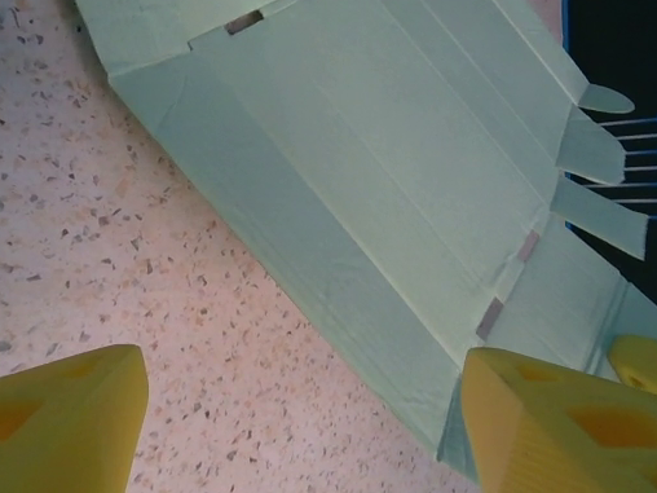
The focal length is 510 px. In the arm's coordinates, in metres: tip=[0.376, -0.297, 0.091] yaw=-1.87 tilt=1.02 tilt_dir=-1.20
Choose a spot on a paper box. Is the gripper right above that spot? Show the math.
Paper box: at (374, 123)
Spot straight below the gripper: (88, 322)
Offset right in the image ≈ 0.106 m
Offset up in the image ≈ 0.070 m
Image right, in the arm's axes = (cos(yaw), sin(yaw)) = (cos(-1.87), sin(-1.87)) = (-0.295, -0.956)
Image up, in the arm's axes = (-sin(yaw), cos(yaw)) = (0.956, -0.295)
Move = offset right · image right + offset up · image up = 0.106 · (-0.295, -0.956) + 0.070 · (0.956, -0.295) = (0.036, -0.122) m
New position = tip + move = (0.376, -0.297) + (0.036, -0.122) = (0.412, -0.419) m
Length of the move = √(0.036² + (-0.122)²) = 0.127 m
Lined up (within 0.02 m)? 0.127 ≥ 0.02, so no
